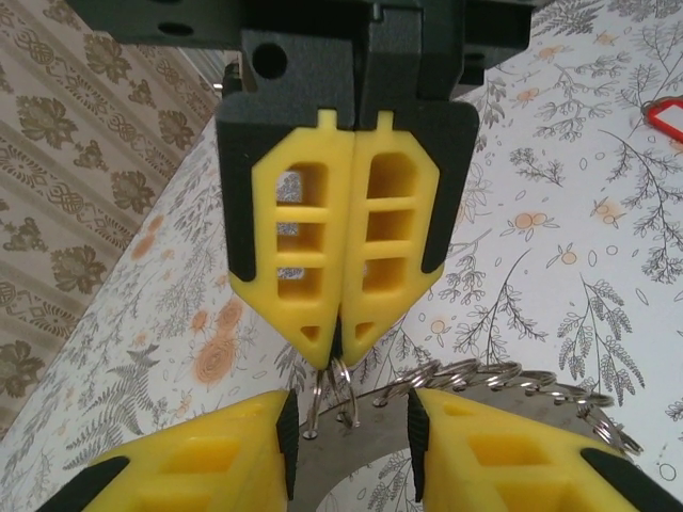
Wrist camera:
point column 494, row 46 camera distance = 9.9 centimetres.
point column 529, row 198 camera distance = 29.0 centimetres.
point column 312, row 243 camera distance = 9.3 centimetres.
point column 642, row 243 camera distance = 23.4 centimetres.
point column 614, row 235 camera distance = 24.5 centimetres.
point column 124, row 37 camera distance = 8.5 centimetres.
